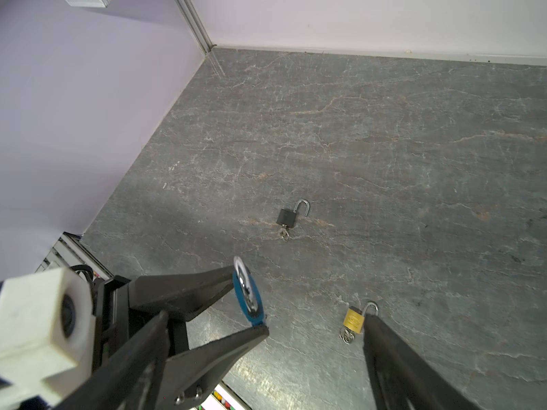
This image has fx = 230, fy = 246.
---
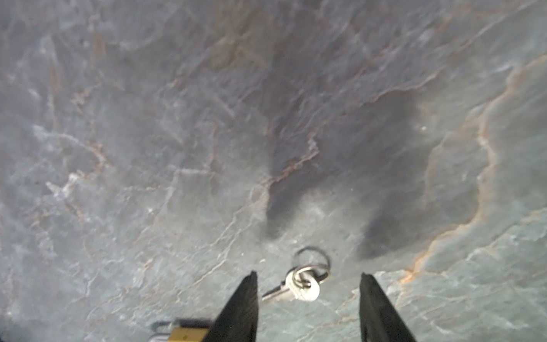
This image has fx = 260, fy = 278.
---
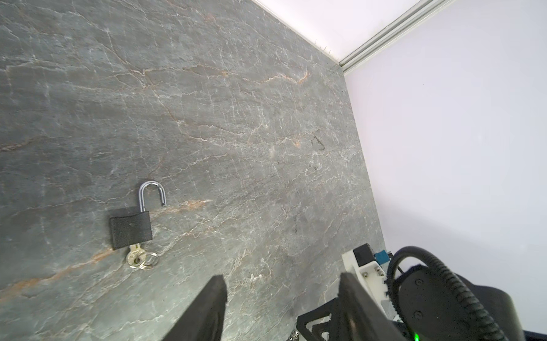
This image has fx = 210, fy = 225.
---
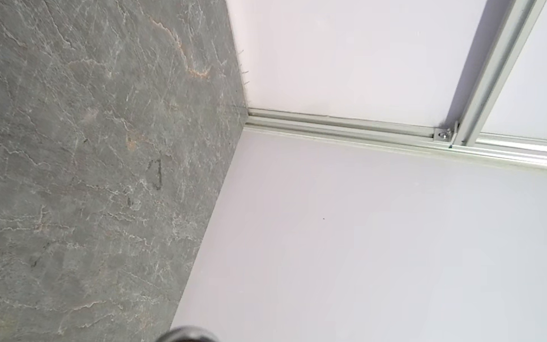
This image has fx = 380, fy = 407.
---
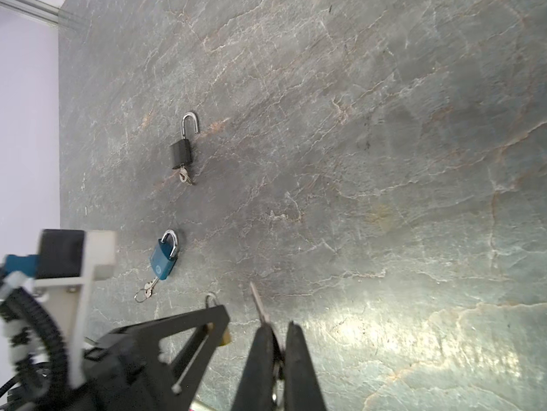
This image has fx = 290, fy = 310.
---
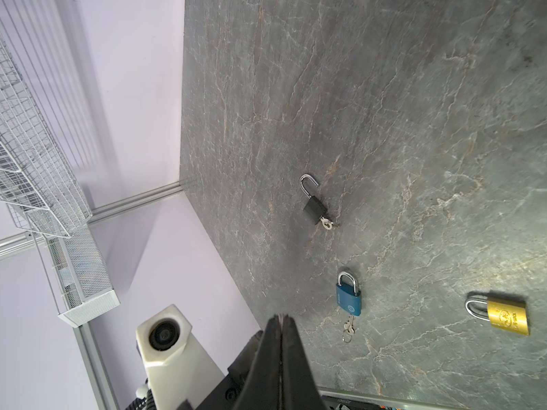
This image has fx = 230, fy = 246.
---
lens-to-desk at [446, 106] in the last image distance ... 18 cm.
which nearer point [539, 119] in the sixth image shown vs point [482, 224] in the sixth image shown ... Point [539, 119] in the sixth image shown.
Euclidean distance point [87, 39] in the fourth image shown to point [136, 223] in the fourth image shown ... 22 cm.
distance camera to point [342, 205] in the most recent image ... 30 cm.
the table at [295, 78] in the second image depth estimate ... 7 cm.
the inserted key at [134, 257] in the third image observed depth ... 20 cm.
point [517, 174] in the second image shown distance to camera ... 7 cm.
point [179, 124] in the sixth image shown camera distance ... 68 cm.
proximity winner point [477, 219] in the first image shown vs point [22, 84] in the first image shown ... Point [477, 219] in the first image shown.
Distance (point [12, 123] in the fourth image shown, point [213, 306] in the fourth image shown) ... 50 cm.
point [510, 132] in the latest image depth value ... 16 cm.
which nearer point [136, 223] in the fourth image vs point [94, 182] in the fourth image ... Point [94, 182] in the fourth image.
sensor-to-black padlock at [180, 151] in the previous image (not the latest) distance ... 36 cm.
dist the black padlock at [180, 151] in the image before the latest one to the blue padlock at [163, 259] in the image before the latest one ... 13 cm.
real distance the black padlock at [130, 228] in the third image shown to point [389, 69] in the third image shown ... 75 cm.
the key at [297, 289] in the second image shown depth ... 12 cm.
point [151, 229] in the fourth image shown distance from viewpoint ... 49 cm.
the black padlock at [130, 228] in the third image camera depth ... 20 cm.
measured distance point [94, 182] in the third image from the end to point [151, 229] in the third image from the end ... 15 cm.
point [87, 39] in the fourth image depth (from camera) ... 32 cm.
